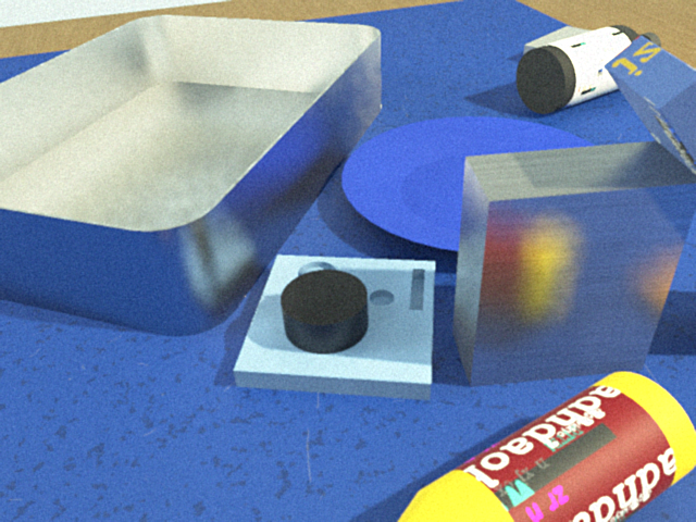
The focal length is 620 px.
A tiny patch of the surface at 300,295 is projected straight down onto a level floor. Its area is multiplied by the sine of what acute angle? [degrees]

90

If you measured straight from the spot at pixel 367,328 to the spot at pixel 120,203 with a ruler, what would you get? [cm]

26.5

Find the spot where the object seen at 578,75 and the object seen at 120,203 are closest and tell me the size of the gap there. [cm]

13.6

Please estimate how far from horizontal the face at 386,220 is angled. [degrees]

20

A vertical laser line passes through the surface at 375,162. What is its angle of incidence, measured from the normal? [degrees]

20

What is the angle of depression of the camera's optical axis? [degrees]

36

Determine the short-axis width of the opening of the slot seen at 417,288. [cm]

0.8

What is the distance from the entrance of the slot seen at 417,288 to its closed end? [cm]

0.9

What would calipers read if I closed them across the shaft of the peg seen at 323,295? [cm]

4.9

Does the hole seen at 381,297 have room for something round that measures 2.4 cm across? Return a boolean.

False

